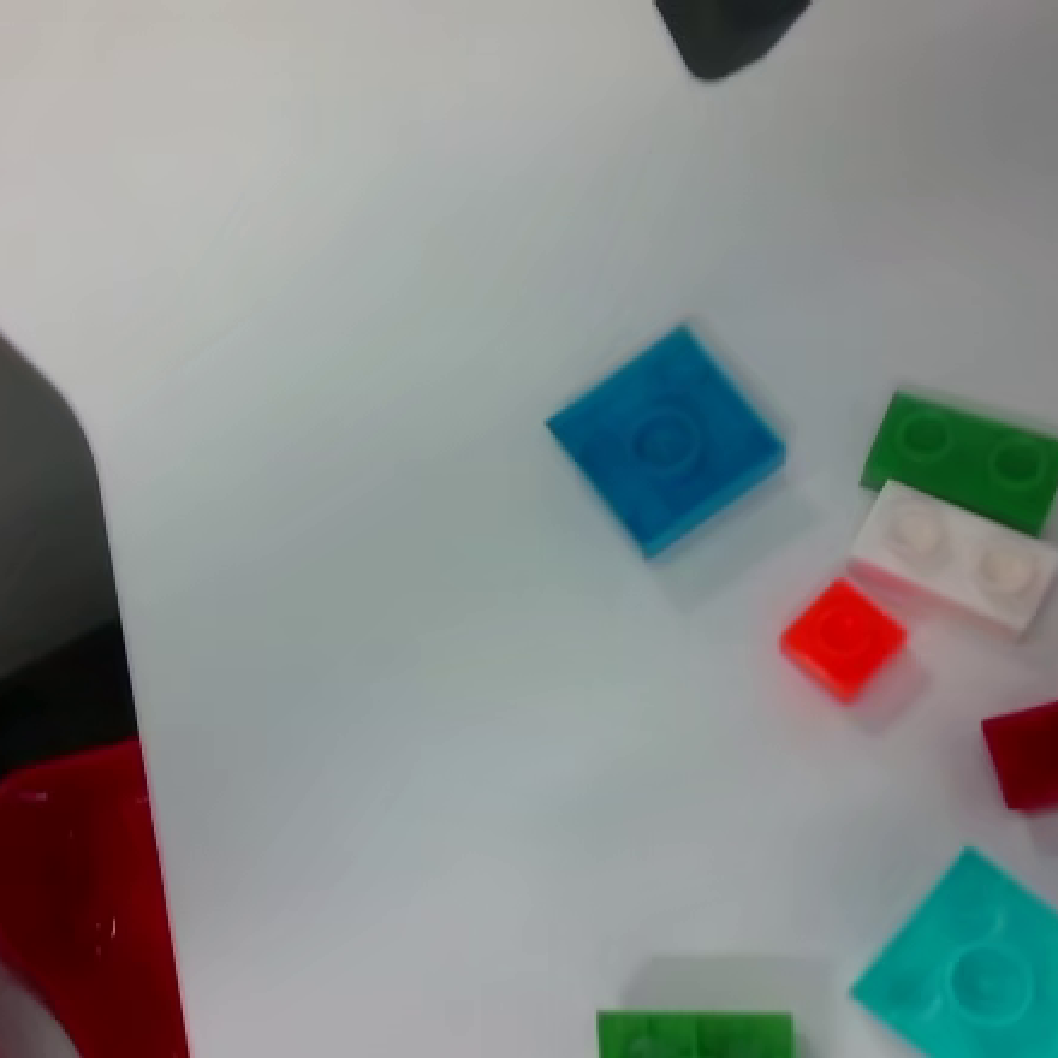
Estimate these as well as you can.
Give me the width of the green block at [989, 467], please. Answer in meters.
In reality, the green block at [989, 467] is 0.016m wide.
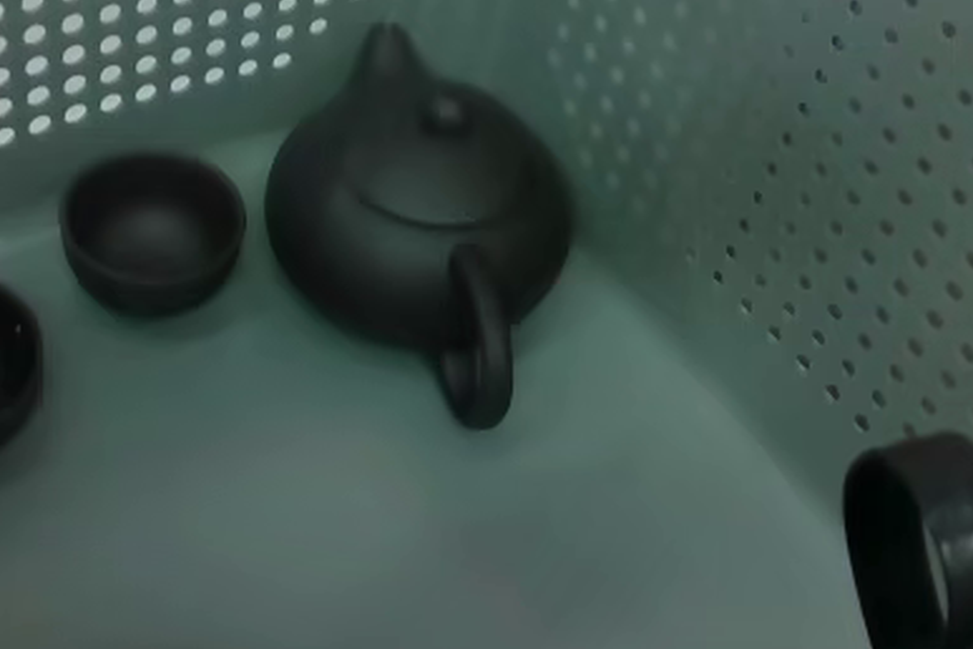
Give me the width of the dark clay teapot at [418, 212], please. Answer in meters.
In reality, the dark clay teapot at [418, 212] is 0.080m wide.
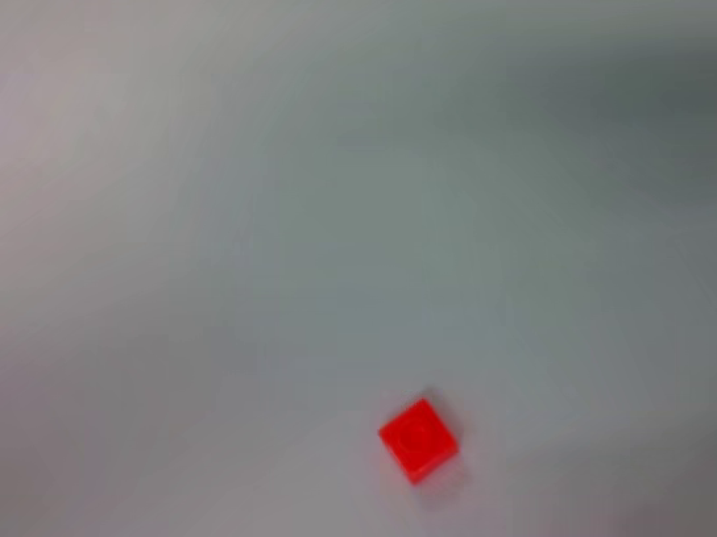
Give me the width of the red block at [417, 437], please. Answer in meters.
In reality, the red block at [417, 437] is 0.014m wide.
